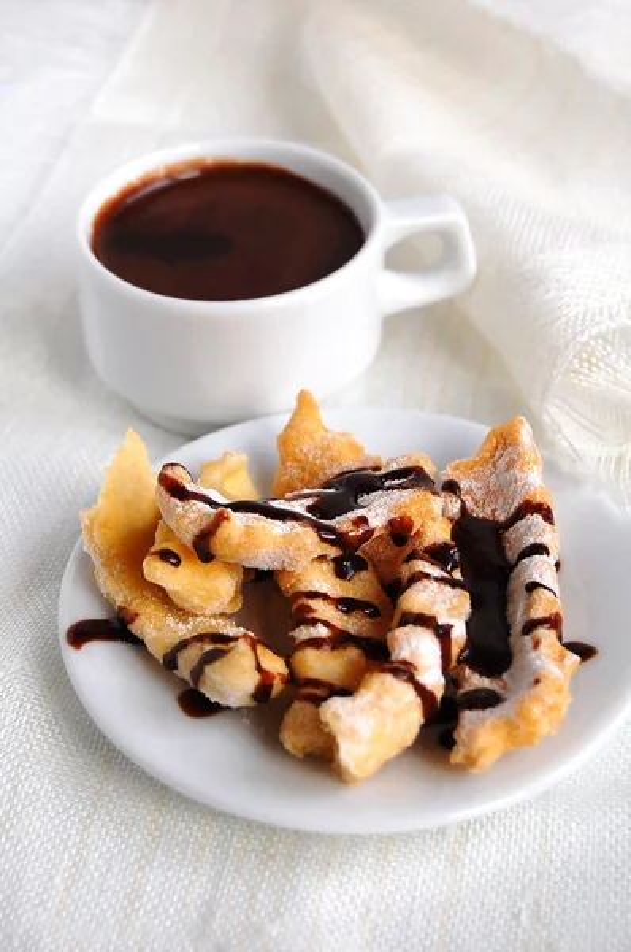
(1) I'd like the real length of the white ceramic cup, please. Measure in cm.
Solution: 10.4 centimetres
(2) I'd like the real length of the stack of pastry strips, please. Measure in cm.
Solution: 11.3 centimetres
(3) I'd like the real length of the cup rim, please. Measure in cm.
Solution: 8.3 centimetres
